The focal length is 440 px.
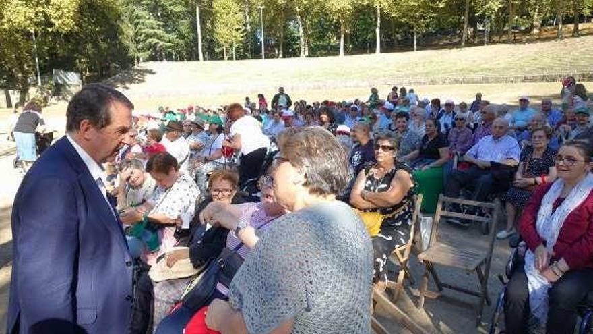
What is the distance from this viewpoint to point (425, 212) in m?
7.22

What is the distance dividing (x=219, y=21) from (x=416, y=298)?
51544mm

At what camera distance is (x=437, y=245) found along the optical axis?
4465 millimetres

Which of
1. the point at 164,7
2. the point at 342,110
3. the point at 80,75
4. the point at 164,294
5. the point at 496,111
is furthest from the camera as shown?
the point at 164,7

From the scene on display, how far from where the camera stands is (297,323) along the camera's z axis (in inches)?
52.5

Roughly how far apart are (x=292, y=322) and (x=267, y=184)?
2.28 metres

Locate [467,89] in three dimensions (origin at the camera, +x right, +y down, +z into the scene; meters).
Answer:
(9.94, -4.51, 25.52)

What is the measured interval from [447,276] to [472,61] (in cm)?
3159

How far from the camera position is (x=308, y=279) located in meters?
1.30

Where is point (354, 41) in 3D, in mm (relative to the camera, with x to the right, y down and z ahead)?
(8233, -17704, 61969)

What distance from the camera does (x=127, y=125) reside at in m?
1.94

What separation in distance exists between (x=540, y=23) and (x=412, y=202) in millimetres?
53603

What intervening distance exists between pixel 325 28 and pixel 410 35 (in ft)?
37.0

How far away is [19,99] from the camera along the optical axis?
3027 cm

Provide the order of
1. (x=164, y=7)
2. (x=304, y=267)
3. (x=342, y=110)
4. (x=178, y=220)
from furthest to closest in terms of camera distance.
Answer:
(x=164, y=7) → (x=342, y=110) → (x=178, y=220) → (x=304, y=267)

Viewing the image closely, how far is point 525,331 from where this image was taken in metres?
3.41

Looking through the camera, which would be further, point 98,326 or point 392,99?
point 392,99

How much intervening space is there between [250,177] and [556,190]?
4.55 metres

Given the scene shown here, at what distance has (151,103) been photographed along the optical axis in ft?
102

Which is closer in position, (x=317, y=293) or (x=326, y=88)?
(x=317, y=293)

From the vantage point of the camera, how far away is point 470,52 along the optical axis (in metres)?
35.0

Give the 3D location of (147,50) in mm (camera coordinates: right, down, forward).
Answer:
(-17707, -13812, 52281)

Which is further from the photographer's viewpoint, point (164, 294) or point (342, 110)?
point (342, 110)
